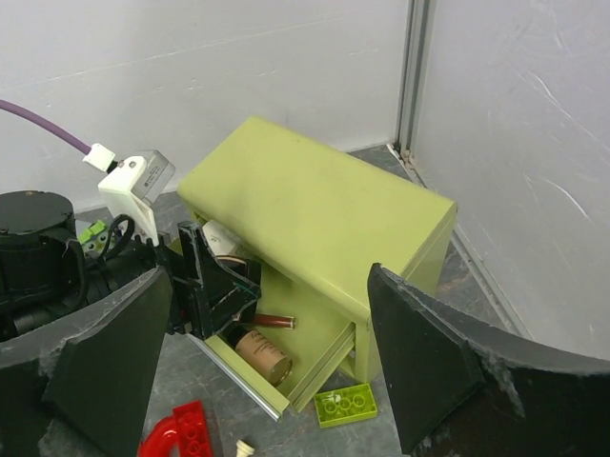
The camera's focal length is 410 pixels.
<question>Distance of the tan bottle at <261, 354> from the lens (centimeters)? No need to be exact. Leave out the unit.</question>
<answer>40</answer>
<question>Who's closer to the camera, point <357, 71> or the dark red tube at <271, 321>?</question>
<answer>dark red tube at <271, 321></answer>
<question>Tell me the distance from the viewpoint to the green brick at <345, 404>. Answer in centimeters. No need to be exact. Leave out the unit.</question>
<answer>46</answer>
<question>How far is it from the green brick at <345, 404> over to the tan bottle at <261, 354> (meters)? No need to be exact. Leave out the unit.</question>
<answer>0.13</answer>
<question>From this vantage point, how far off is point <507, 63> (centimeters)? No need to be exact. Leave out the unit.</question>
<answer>48</answer>
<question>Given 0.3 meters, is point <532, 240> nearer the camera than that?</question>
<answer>No</answer>
